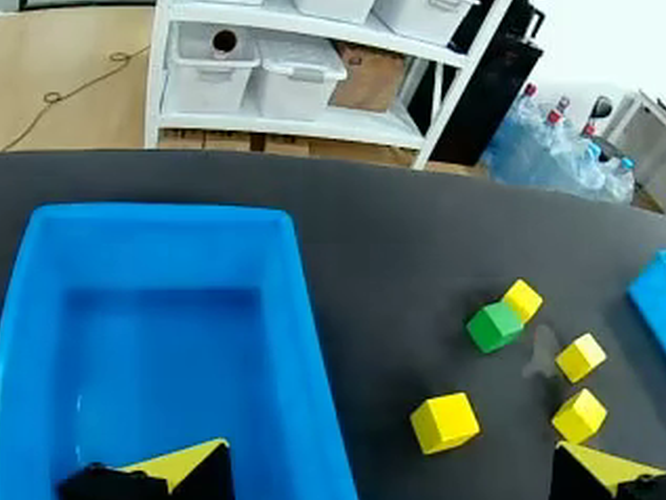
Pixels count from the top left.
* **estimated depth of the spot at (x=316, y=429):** 20 cm
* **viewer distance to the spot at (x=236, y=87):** 142 cm
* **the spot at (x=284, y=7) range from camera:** 129 cm
